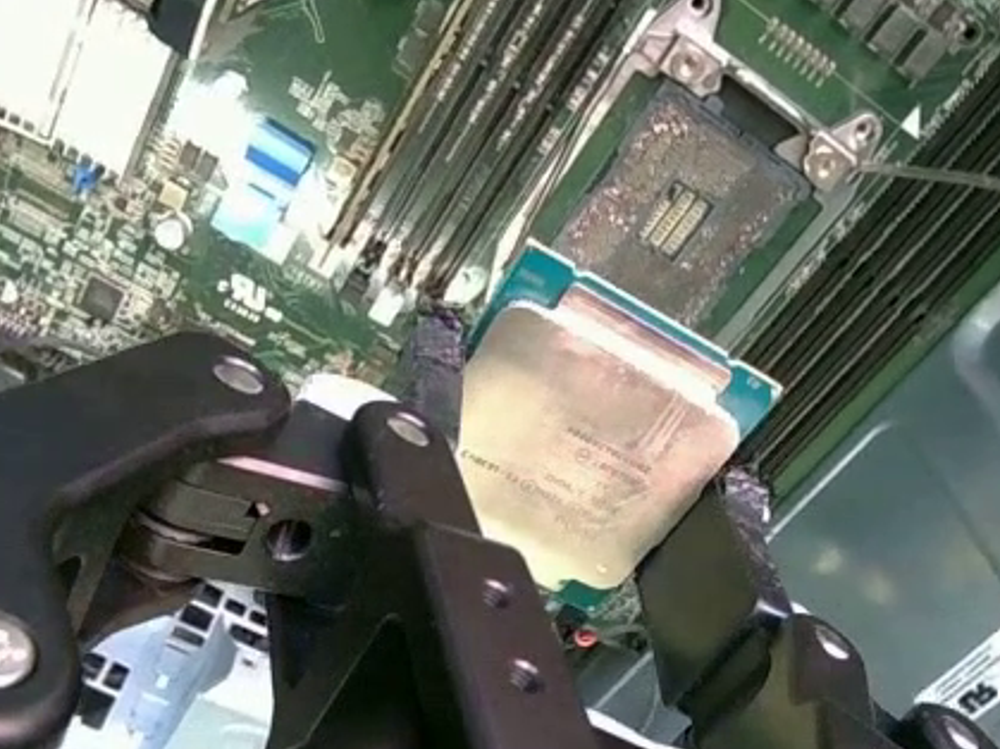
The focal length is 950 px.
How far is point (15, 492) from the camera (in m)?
0.07
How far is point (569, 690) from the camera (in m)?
0.08
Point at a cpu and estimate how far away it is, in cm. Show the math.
Position in the image: (609, 423)
Edge pixels: (464, 361), (691, 503)
Size in the image = sqrt((691 - 464)^2 + (503 - 361)^2) = 268 px
Physical size: about 4.2 cm
Distance = focal length * physical size / size in the image = 950 * 4.2 / 268 = 14.9 cm
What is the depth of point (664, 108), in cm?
24.9
